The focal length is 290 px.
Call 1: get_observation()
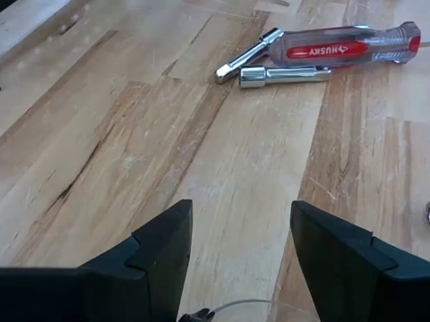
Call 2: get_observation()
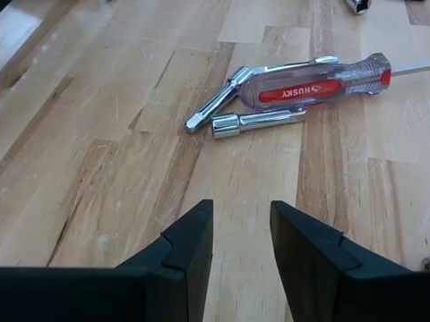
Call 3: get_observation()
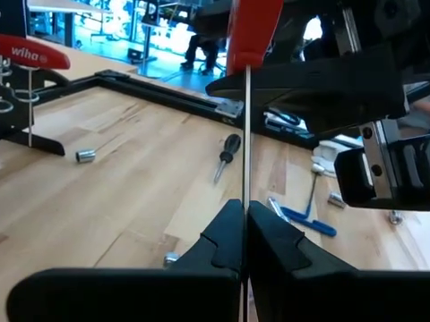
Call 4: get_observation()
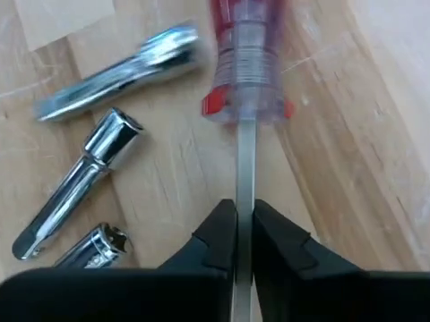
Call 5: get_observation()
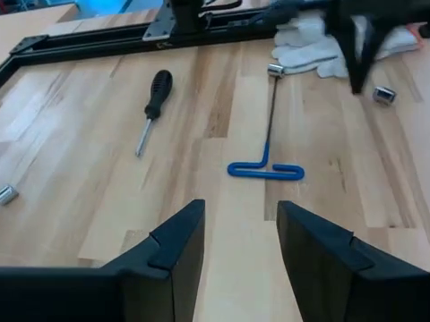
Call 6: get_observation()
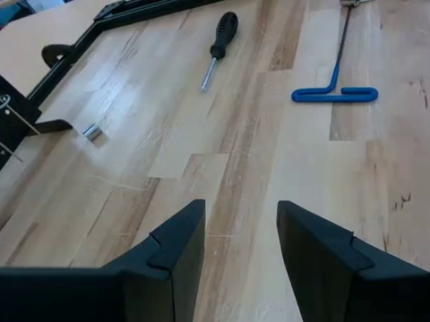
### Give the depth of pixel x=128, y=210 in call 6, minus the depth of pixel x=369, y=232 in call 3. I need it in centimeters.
-10.5 cm

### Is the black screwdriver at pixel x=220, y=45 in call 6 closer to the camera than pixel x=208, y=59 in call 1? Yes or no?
no

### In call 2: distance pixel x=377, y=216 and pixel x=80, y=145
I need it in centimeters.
21.1 cm

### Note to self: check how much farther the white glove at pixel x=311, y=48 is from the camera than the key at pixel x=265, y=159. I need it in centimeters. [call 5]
10.1 cm

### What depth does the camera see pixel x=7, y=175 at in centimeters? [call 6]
42.0 cm

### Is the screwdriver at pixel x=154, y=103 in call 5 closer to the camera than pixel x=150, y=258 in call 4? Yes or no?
no

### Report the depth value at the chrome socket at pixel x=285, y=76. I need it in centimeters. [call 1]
22.0 cm

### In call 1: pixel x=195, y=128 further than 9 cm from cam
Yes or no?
yes

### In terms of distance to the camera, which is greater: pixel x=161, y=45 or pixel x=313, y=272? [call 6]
pixel x=161, y=45

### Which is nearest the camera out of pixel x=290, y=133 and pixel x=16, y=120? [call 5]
pixel x=290, y=133

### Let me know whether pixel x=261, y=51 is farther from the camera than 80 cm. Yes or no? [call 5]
no

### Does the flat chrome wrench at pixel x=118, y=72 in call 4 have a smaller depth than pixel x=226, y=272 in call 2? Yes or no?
yes

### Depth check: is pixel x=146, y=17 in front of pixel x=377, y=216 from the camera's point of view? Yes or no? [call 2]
no

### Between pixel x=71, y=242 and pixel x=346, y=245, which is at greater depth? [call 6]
pixel x=71, y=242

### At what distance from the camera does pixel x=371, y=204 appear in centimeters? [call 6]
21.0 cm

